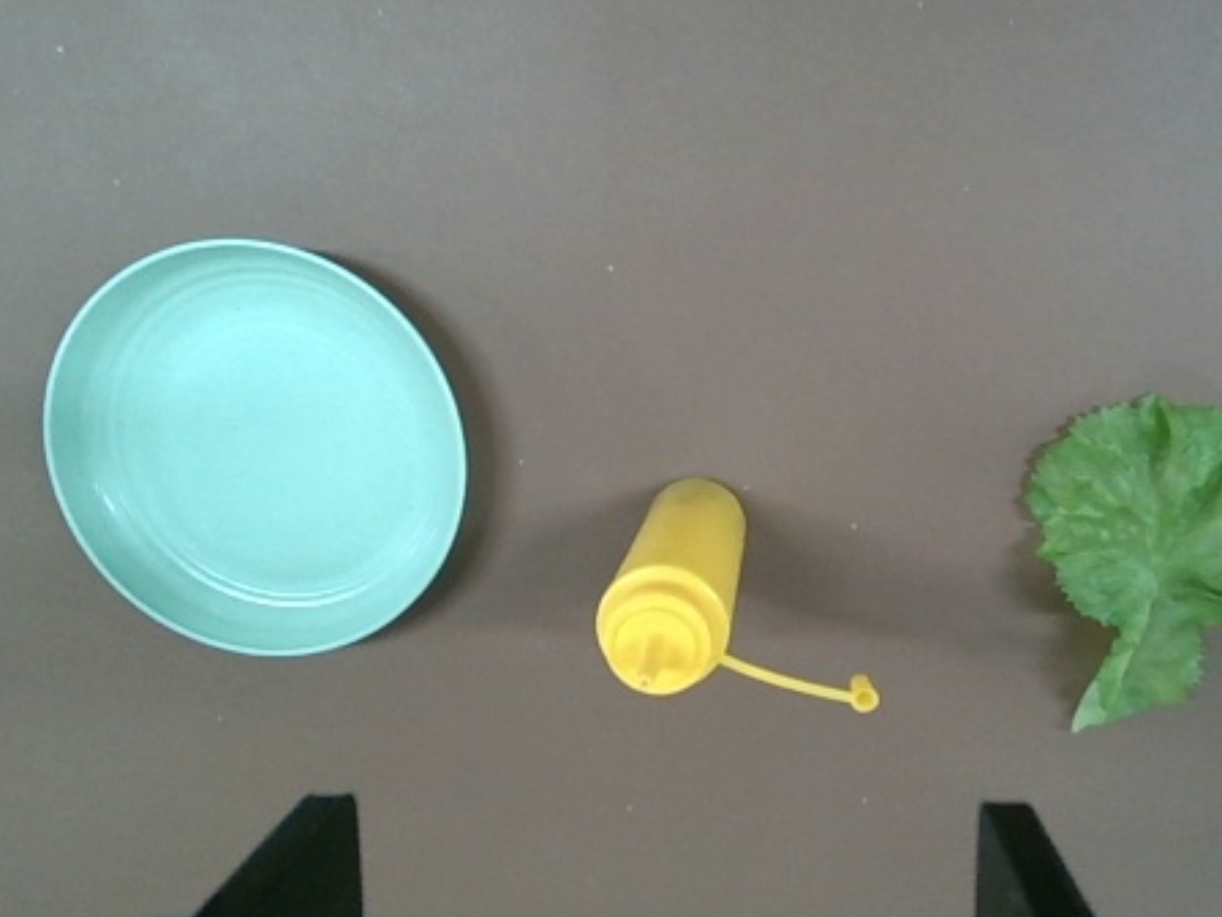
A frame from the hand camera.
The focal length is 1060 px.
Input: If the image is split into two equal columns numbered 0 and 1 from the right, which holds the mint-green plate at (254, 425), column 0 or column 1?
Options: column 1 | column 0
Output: column 1
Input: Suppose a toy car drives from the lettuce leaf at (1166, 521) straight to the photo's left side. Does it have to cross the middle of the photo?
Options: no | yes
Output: yes
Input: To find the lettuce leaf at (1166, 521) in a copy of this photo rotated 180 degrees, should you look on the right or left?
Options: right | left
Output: left
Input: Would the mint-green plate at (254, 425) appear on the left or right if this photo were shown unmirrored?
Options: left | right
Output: left
